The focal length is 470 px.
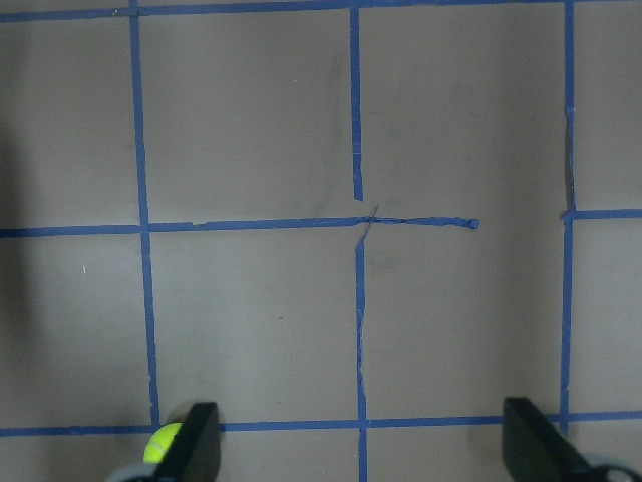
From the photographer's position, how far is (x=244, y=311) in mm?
539

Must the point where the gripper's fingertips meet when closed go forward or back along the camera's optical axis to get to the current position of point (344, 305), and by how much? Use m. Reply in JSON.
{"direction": "forward", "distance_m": 0.378}

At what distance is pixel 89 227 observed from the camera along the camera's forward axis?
1.742 ft

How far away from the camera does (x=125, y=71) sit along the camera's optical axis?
20.33 inches

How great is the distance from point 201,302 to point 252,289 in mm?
61

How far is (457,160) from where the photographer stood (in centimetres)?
52.4

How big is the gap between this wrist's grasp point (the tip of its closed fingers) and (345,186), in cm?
38.7

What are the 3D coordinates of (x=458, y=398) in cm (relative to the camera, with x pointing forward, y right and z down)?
(54.7, 16.0, 18.2)

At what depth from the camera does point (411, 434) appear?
55.1 cm

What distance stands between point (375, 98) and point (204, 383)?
381 millimetres

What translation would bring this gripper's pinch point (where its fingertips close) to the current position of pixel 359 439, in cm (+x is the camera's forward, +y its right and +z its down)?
(39.1, 3.2, 17.5)

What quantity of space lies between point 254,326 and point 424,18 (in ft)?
1.295

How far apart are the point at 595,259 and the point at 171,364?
50.5 cm

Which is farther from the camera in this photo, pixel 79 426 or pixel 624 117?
pixel 79 426

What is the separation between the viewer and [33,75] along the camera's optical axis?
20.35 inches

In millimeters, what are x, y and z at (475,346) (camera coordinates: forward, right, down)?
(542, 179, 121)

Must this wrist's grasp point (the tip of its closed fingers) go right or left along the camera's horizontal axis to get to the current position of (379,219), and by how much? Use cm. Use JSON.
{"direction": "right", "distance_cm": 5.3}

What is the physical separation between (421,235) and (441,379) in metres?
0.170

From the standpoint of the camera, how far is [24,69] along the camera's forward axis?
0.516 metres

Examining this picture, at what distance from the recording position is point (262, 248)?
53.3 centimetres

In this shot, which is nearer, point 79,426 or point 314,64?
point 314,64

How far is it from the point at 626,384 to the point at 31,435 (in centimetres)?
70.8

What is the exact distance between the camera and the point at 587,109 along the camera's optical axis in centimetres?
51.8

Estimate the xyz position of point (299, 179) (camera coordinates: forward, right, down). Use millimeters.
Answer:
(526, -26, -72)
